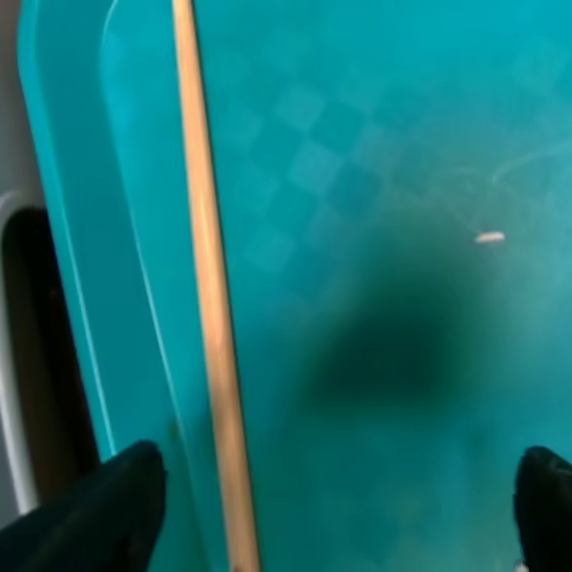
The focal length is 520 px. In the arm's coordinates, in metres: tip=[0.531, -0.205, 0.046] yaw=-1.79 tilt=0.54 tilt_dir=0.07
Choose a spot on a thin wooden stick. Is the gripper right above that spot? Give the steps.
Thin wooden stick: at (218, 332)
Where the gripper would land: (366, 421)
Gap right in the picture: about -0.042 m
Gap up in the picture: about 0.023 m
Picture right, in the arm's axes = (cos(yaw), sin(yaw)) = (cos(-1.79), sin(-1.79)) = (-0.217, -0.976)
Picture up, in the arm's axes = (-sin(yaw), cos(yaw)) = (0.976, -0.217)
Move = gap right * picture right + gap up * picture up = -0.042 * (-0.217, -0.976) + 0.023 * (0.976, -0.217) = (0.032, 0.036) m
Target = tip + move = (0.531, -0.205) + (0.032, 0.036) = (0.563, -0.169) m
Length of the move = sqrt(0.032^2 + 0.036^2) = 0.048 m
Lined up (within 0.02 m)? 0.048 >= 0.02, so no
